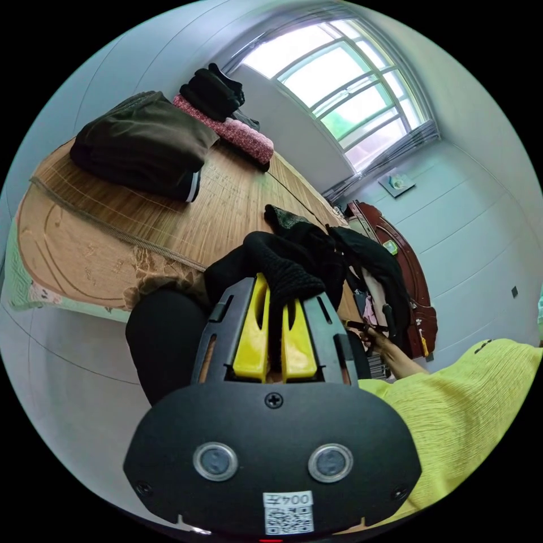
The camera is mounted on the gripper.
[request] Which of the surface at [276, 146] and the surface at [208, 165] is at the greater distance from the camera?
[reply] The surface at [276, 146].
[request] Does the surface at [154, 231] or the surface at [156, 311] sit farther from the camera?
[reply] The surface at [154, 231].
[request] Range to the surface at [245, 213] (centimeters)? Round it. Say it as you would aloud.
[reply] Forty-seven centimetres.
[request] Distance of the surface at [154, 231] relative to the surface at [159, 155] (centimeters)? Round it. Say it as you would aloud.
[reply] Fourteen centimetres.
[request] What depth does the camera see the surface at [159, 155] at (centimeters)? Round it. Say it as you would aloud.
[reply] Eighteen centimetres.
